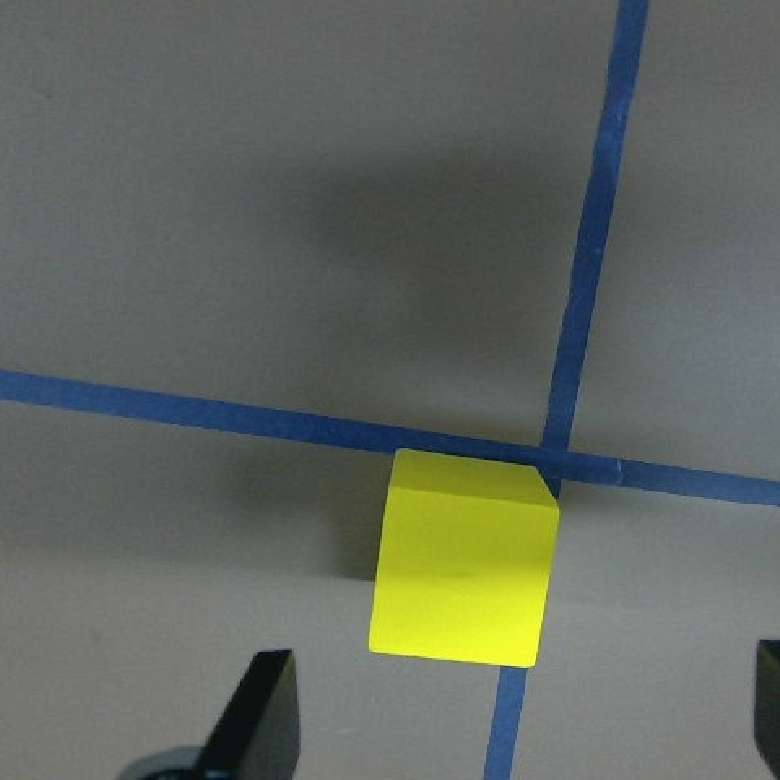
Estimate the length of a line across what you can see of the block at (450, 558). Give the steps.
True span ≈ 4.9 cm
Edges: (381, 549), (550, 572)
Span in the image = √((550 - 381)² + (572 - 549)²) = 171 px
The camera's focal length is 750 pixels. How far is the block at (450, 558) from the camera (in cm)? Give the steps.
Depth = focal length · true span / span in the image = 750 · 4.9 / 171 = 21.5 cm
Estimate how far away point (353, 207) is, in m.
0.250
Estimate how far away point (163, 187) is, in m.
0.246
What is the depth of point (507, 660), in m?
0.218
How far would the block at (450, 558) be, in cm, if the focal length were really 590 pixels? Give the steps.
Depth = focal length · true span / span in the image = 590 · 4.9 / 171 = 16.9 cm
